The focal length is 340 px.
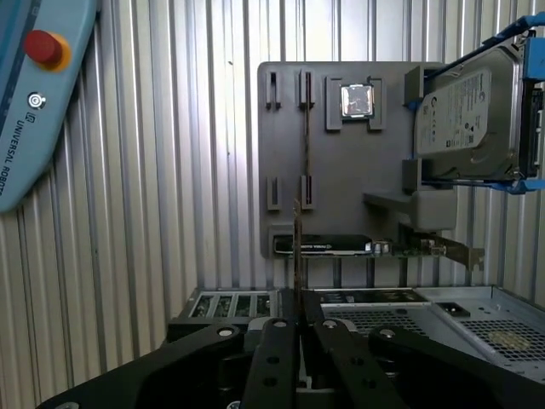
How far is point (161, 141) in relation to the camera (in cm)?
37.2

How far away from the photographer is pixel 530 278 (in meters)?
0.40

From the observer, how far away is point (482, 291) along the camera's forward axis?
0.39m

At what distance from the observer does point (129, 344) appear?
1.291 feet

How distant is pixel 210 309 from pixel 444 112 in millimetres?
289

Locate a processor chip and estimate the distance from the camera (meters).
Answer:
[357, 101], 0.353 meters

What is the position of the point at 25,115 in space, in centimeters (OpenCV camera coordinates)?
(-24.6, -9.3, 33.1)

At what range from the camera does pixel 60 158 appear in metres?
0.37

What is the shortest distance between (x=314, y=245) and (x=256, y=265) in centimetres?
10.5

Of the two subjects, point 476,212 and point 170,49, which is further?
point 476,212

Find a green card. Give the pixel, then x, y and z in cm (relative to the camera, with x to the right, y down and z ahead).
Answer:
[341, 245], at (6.2, 3.4, 30.8)

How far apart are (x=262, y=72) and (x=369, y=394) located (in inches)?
13.57

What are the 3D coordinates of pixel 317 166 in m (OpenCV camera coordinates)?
(0.048, -0.046, 0.370)

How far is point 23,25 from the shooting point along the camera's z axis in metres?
0.33

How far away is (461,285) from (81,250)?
44.6 cm

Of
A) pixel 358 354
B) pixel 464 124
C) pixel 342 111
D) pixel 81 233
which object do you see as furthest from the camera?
pixel 81 233

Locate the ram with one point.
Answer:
(297, 256)

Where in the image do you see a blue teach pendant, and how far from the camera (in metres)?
(34, 95), 0.328 metres

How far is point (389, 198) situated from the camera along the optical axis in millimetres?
300

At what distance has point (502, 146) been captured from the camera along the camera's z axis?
239 mm

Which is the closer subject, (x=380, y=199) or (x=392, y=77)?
(x=380, y=199)
